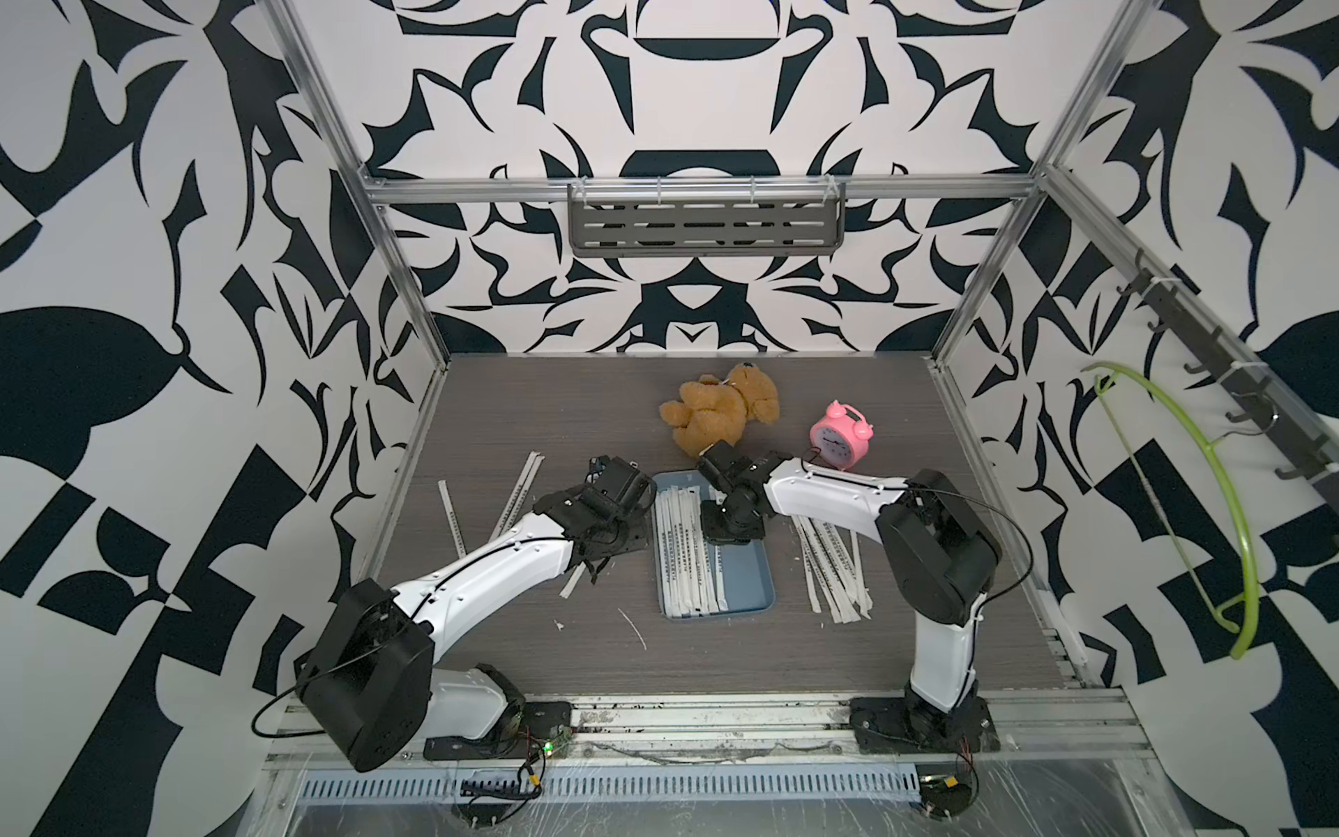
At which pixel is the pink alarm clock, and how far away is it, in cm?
(842, 429), 98.1 cm
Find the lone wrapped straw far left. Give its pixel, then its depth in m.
(444, 491), 1.002 m
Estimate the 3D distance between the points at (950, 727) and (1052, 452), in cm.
53.3
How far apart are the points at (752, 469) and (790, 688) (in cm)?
36.1
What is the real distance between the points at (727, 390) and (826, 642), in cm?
47.4
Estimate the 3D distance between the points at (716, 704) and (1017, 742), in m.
0.423
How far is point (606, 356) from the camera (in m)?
1.267
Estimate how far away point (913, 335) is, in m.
1.236
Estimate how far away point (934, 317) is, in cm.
119.5
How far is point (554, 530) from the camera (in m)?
0.580
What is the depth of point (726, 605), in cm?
85.9
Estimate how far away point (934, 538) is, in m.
0.554
